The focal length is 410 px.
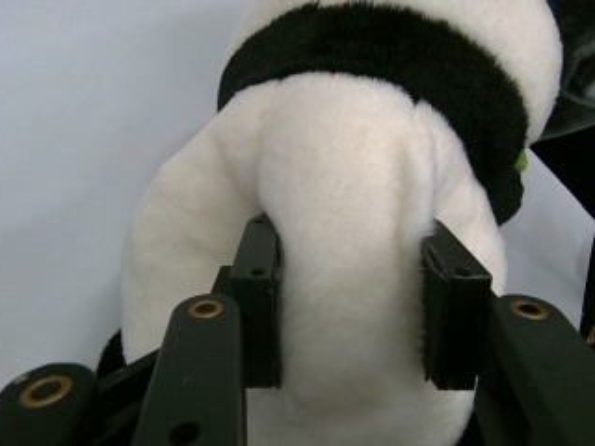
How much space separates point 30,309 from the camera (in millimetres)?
152

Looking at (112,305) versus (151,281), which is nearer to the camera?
(151,281)

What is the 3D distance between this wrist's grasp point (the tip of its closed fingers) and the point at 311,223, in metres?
0.03

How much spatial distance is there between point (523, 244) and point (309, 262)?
35.1cm

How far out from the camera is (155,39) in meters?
0.25

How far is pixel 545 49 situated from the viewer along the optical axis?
13.4 centimetres

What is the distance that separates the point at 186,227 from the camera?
11.4 centimetres

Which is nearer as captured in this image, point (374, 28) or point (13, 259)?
point (374, 28)

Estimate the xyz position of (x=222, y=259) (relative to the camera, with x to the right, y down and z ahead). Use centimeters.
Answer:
(-2.1, 1.0, 11.5)

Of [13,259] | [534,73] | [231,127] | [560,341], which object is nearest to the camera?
[560,341]

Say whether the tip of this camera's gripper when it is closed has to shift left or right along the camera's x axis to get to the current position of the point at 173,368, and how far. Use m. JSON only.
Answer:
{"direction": "left", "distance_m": 0.029}

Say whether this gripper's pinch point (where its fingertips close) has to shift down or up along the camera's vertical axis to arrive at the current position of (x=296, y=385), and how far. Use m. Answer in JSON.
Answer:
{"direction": "down", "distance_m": 0.029}

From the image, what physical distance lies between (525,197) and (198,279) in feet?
1.34

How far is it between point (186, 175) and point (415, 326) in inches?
2.81

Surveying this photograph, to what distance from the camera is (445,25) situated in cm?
12.5

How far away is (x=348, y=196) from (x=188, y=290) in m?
0.06

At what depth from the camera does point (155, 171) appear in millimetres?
207

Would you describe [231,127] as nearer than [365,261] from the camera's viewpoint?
No

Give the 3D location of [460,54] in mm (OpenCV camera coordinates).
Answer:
(51, -53, 125)

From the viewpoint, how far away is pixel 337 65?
0.12 m

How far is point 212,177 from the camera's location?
11.1cm

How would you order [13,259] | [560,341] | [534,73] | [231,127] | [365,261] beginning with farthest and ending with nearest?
1. [13,259]
2. [534,73]
3. [231,127]
4. [365,261]
5. [560,341]

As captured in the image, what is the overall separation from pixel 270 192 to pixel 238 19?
25.5cm

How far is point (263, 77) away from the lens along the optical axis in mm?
117

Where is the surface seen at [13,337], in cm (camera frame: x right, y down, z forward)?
(-10.2, 4.1, 14.6)

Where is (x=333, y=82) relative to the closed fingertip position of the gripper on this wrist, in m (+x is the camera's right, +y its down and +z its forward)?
(-0.001, -0.049, 0.006)

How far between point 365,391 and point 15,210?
156mm
